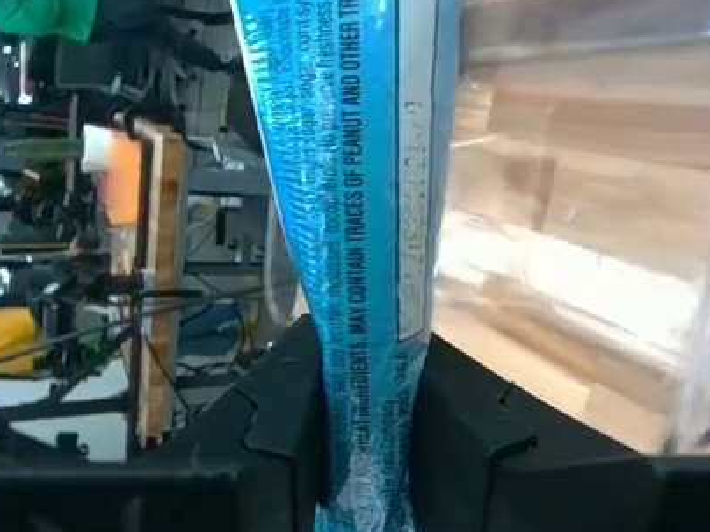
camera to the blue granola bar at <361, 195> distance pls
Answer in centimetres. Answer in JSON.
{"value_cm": 7.1}
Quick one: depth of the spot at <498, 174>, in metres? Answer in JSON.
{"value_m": 0.325}
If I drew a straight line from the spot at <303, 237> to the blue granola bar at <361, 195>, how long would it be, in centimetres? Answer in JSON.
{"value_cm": 1.0}
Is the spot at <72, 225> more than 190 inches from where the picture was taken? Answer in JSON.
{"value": false}
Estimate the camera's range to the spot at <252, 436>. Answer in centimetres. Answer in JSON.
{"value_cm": 6.2}
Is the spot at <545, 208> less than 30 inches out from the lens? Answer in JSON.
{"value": true}
